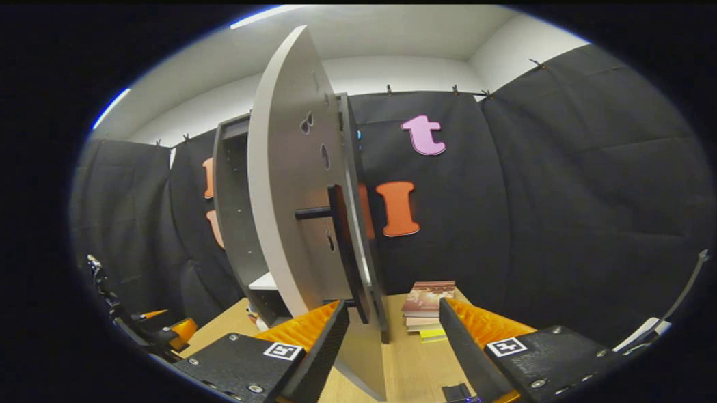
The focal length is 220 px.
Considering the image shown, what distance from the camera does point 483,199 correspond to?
98.3 centimetres

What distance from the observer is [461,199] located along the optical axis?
3.279 feet

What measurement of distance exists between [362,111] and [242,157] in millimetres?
683

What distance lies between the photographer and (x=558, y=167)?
2.187ft

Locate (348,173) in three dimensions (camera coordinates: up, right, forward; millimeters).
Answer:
(76, -23, 508)

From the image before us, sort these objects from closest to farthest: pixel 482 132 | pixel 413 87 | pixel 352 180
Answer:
pixel 352 180 < pixel 482 132 < pixel 413 87

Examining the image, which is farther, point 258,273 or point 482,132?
point 482,132

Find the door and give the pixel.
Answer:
(288, 193)

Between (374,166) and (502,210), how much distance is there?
72.4 centimetres

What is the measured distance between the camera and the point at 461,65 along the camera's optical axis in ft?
5.094

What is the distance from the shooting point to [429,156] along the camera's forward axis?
3.385ft

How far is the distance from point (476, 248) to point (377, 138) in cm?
82.2

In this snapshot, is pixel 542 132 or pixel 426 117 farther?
pixel 426 117

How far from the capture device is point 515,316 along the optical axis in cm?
86.4

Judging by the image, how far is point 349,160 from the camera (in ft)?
1.660

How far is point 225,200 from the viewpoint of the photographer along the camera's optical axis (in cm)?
58.9

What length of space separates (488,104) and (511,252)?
39.42 inches

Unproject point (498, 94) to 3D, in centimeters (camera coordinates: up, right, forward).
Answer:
(73.4, 76.7, 92.3)
